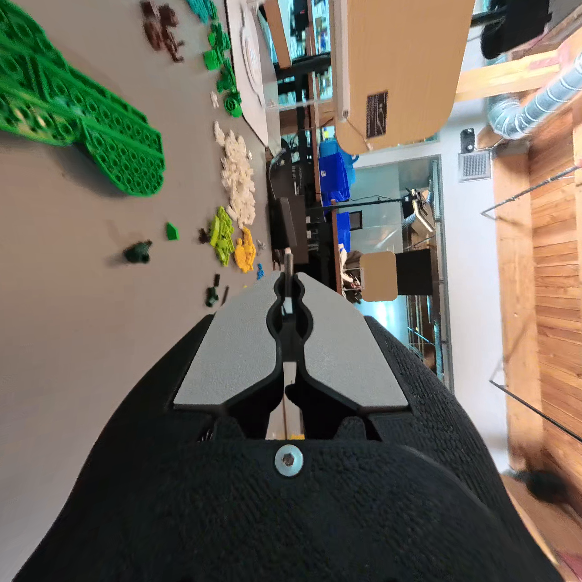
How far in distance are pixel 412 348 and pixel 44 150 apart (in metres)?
4.456

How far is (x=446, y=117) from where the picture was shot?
0.485m

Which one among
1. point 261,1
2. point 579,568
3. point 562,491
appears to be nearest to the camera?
point 261,1

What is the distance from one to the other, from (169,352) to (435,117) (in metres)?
0.631

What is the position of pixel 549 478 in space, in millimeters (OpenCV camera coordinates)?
(3237, 2346, 3055)

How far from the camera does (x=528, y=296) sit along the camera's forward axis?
10.883 ft

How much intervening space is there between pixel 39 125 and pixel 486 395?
188.79 inches

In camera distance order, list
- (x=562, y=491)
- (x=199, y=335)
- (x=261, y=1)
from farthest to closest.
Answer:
(x=562, y=491) > (x=261, y=1) > (x=199, y=335)

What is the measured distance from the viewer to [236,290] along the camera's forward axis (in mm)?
327

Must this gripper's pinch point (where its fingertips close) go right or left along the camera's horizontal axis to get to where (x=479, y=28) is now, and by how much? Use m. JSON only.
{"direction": "right", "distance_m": 2.140}

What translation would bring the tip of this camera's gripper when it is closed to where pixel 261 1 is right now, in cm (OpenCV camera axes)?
(-4.7, -46.4, 25.4)

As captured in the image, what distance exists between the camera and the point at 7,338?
101 mm

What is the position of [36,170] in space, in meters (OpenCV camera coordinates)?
(-0.119, -0.056, 0.114)

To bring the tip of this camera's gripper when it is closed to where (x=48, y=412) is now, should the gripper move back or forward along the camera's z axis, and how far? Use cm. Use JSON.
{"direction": "back", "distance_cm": 3.2}

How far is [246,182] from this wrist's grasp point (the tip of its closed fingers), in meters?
0.264

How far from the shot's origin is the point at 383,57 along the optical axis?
41.0 centimetres

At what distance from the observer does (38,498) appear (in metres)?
0.107

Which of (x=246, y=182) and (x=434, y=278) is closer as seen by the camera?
(x=246, y=182)

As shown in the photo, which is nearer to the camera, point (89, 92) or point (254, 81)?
point (89, 92)

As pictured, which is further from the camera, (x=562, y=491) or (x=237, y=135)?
(x=562, y=491)

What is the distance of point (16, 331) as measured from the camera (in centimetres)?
10.4

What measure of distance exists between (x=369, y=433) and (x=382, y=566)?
0.024m

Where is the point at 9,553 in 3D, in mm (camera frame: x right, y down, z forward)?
(-112, 104, 97)

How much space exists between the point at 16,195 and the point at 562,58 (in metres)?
3.768

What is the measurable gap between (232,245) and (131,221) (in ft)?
0.492

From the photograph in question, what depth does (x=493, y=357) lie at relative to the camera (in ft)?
11.482

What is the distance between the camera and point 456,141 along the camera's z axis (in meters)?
3.477
